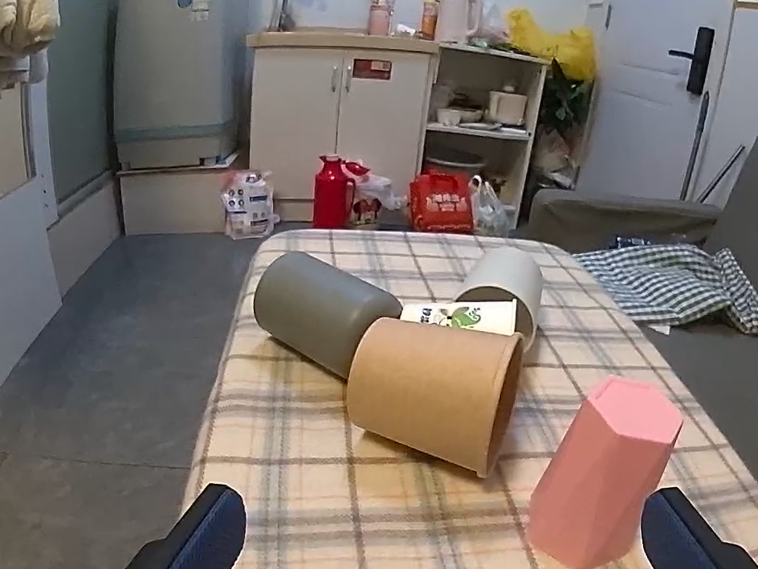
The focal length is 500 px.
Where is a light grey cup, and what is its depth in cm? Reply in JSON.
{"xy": [507, 288], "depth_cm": 37.3}
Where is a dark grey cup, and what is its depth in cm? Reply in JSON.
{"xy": [321, 311], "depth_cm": 33.9}
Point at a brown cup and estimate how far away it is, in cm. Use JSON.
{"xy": [433, 391], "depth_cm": 26.7}
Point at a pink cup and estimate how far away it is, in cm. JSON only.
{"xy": [604, 472], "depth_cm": 22.1}
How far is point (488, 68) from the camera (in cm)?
195.4
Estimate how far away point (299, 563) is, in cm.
23.3
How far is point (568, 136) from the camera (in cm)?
219.1
